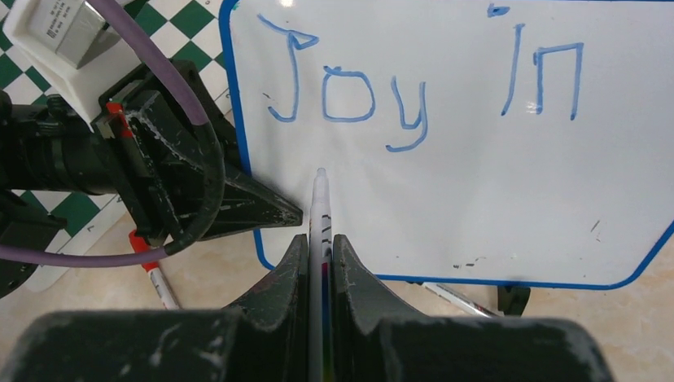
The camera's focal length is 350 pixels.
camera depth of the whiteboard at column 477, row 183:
22.9 cm.
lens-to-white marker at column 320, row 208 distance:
16.7 cm.
